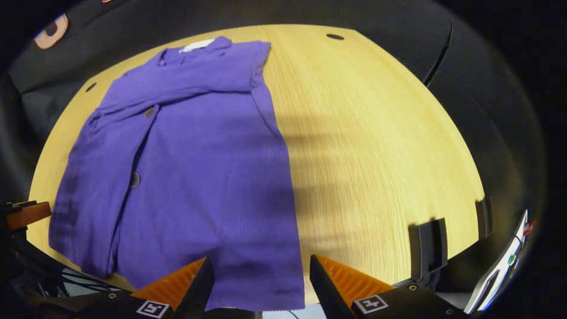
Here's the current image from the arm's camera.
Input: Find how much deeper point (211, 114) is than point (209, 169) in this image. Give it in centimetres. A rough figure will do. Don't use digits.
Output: four centimetres
